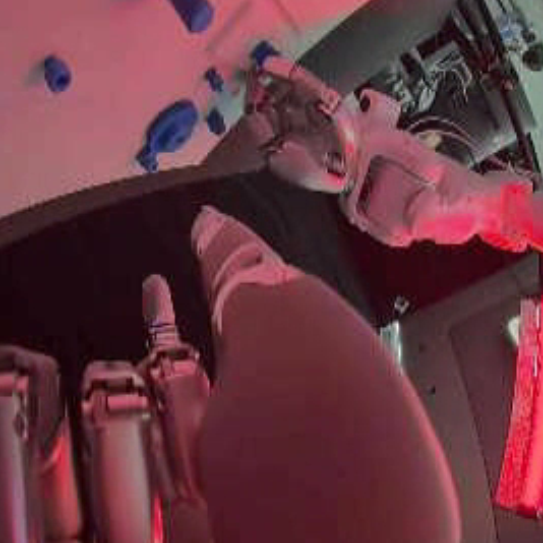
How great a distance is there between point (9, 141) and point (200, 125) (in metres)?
0.241

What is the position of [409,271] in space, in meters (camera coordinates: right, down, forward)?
(1.298, -0.038, 2.442)

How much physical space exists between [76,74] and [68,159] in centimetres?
8.5

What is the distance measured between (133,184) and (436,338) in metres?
2.394

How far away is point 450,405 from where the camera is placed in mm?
1567

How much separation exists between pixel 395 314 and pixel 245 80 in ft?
8.378

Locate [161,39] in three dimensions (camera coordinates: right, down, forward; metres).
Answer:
(-0.072, -0.137, 0.166)

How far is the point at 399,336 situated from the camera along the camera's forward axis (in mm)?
2355

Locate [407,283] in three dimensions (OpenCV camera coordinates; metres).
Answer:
(1.284, 0.054, 2.450)

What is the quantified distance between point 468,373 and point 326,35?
6.715 ft

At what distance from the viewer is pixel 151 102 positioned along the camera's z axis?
0.739ft

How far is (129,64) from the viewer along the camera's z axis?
163mm

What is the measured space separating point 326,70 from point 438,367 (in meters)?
2.024

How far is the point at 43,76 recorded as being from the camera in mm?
109

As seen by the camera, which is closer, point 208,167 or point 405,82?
point 208,167

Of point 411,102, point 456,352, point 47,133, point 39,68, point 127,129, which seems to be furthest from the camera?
point 456,352

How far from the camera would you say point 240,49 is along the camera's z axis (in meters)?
0.239

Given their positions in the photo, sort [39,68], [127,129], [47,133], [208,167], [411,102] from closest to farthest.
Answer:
[39,68] → [47,133] → [127,129] → [208,167] → [411,102]

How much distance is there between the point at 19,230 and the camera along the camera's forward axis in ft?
0.673

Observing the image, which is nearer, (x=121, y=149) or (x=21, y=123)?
(x=21, y=123)

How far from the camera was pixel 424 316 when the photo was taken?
7.677ft

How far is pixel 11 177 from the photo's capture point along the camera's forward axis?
145mm
